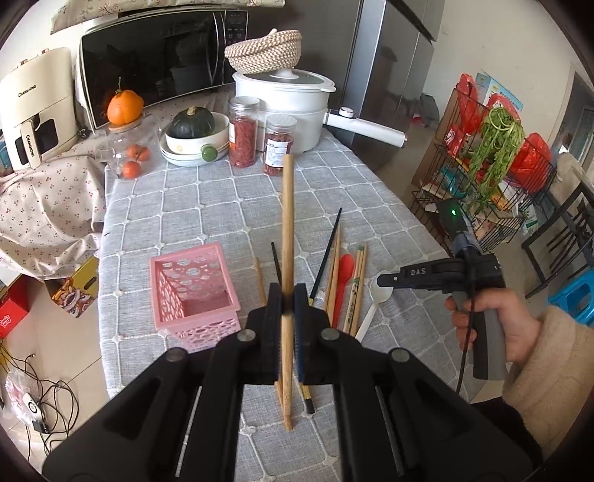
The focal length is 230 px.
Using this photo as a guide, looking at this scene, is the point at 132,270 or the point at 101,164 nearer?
the point at 132,270

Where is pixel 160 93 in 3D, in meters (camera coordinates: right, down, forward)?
(-0.314, -0.348, 0.428)

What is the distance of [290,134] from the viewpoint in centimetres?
40.4

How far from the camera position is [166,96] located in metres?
0.45

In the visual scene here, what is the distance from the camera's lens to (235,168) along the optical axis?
0.47m

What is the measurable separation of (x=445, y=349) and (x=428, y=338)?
37mm

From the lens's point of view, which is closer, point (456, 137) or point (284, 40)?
point (284, 40)

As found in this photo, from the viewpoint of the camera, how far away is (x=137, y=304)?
25.4 centimetres

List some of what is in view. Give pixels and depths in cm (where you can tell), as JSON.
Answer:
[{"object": "wire rack", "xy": [502, 227]}, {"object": "long wooden chopstick", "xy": [286, 222], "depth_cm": 14.2}, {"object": "white pot", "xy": [286, 99], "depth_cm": 39.4}, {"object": "green squash", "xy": [195, 132], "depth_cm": 41.3}, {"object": "white spoon", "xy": [375, 303], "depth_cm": 29.1}, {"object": "pink perforated basket", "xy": [195, 292], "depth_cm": 25.8}]

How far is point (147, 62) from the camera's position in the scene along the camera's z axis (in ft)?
1.11

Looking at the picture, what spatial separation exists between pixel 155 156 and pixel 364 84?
58.3 cm

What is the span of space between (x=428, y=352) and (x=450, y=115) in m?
1.03

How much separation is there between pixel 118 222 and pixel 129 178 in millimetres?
134

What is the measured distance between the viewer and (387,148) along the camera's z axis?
1.03 m

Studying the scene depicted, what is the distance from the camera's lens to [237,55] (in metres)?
0.36

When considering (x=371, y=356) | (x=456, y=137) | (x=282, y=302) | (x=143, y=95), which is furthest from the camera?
(x=456, y=137)

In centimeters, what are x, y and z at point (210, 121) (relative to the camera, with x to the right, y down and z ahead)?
(-16.4, -24.1, 43.3)

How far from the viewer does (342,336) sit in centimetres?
7.8
